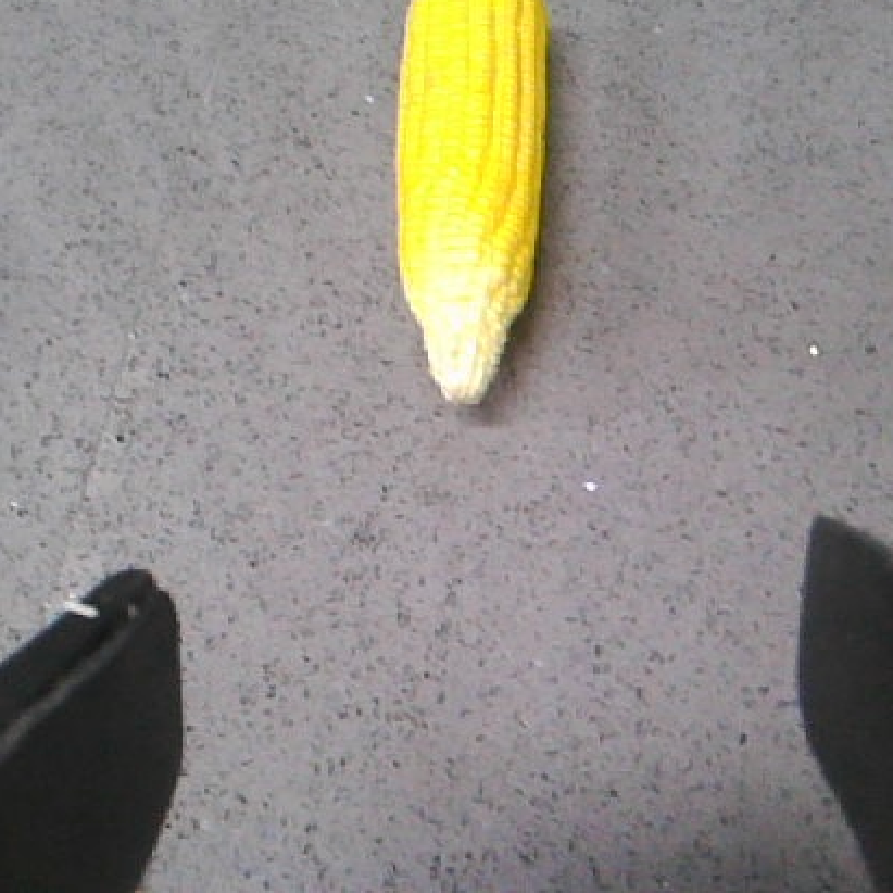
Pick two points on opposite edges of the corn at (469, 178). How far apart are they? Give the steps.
Physical size ≈ 4.5 cm
Opposite edges: (399, 177), (540, 180)
Size in pixels = sqrt((540 - 399)^2 + (180 - 177)^2) = 141 px
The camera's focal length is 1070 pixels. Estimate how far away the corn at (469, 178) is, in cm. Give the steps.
Distance = focal length * physical size / size in pixels = 1070 * 4.5 / 141 = 34.1 cm
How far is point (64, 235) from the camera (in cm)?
37.6
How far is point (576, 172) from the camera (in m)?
0.388
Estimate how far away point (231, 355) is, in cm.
34.4
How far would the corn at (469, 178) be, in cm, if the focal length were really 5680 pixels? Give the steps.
Distance = focal length * physical size / size in pixels = 5680 * 4.5 / 141 = 181.3 cm
